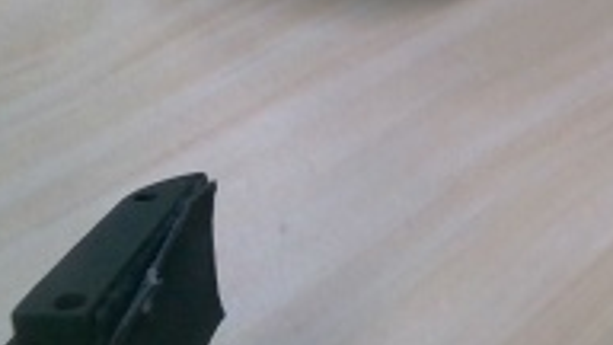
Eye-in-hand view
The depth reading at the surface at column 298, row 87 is 18.6 centimeters.
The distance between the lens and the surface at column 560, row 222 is 18.2 centimeters.
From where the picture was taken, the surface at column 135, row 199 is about 9.4 centimeters away.
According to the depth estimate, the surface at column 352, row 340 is 15.8 centimeters from the camera.
